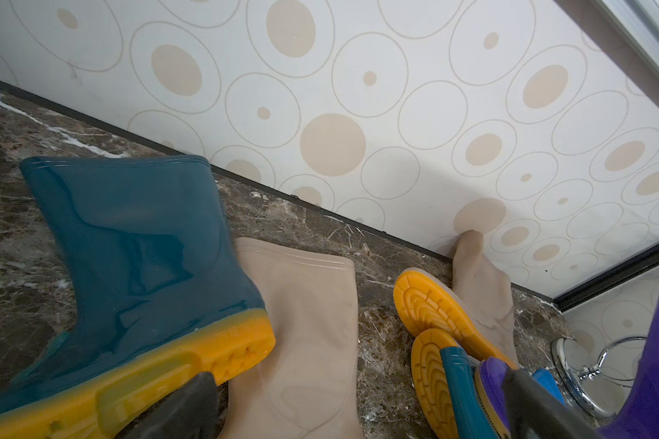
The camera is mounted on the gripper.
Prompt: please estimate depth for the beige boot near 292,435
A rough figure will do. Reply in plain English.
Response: 234mm.

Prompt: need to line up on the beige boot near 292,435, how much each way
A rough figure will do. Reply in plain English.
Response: Approximately 54mm to the left and 162mm down.

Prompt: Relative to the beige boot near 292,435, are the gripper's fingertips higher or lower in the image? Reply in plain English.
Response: The gripper's fingertips are higher in the image.

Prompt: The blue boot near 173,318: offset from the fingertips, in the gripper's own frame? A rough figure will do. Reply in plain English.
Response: The gripper should go 146mm to the left, 75mm down and 108mm forward.

